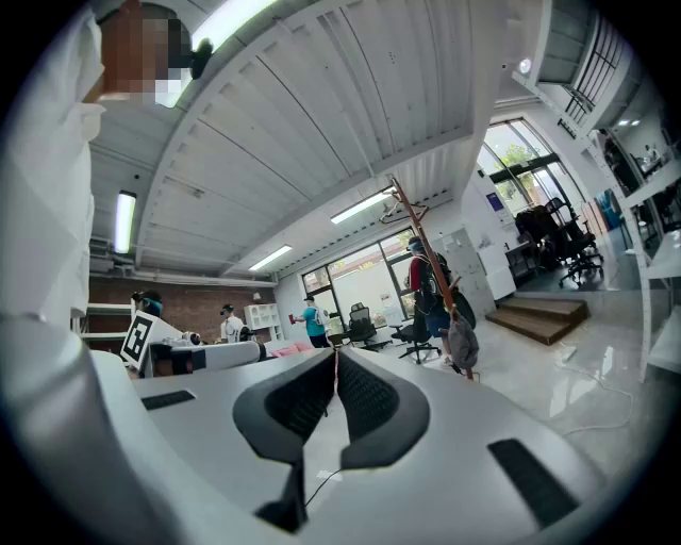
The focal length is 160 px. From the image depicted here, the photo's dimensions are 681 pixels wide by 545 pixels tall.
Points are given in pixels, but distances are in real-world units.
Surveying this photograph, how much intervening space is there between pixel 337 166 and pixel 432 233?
272.0 centimetres

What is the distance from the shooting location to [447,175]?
2.68 m

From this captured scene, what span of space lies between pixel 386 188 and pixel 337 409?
9.930 ft

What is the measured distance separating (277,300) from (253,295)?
0.80 metres

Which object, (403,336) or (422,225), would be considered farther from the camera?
(422,225)

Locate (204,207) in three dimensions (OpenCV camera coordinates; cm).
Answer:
(-189.1, -87.8, 178.4)

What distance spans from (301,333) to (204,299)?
9.043 feet

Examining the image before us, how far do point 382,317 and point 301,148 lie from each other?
3.91 m

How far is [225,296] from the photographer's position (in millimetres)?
3635

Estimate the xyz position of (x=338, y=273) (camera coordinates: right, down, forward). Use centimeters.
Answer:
(-1.4, 10.5, 465.0)

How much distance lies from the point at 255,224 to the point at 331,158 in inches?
66.28

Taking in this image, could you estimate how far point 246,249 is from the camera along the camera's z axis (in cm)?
308.7

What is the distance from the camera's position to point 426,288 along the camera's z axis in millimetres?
1679

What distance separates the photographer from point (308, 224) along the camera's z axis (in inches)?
122.88

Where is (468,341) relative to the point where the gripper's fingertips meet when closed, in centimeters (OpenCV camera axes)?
(59.3, 27.2, 47.0)

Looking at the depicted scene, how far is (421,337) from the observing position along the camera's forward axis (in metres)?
2.09

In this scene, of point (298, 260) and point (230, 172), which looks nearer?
point (230, 172)

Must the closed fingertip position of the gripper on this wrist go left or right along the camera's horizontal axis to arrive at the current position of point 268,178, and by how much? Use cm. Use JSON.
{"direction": "left", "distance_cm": 90.5}

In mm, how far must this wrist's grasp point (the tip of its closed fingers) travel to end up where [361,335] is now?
3702

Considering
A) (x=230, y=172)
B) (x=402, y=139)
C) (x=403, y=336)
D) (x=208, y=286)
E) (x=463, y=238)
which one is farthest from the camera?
(x=208, y=286)

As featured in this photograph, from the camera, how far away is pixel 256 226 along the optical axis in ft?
8.69

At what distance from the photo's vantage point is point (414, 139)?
1770 mm

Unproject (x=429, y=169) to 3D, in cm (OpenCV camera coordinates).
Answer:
(165.4, -183.4, 245.0)

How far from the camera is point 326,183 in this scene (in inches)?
88.34

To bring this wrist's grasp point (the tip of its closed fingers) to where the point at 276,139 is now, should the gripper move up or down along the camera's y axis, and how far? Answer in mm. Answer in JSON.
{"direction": "up", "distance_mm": 1424}

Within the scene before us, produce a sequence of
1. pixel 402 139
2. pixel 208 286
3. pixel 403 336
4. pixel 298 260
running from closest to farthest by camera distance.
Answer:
1. pixel 402 139
2. pixel 403 336
3. pixel 208 286
4. pixel 298 260

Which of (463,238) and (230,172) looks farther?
(463,238)
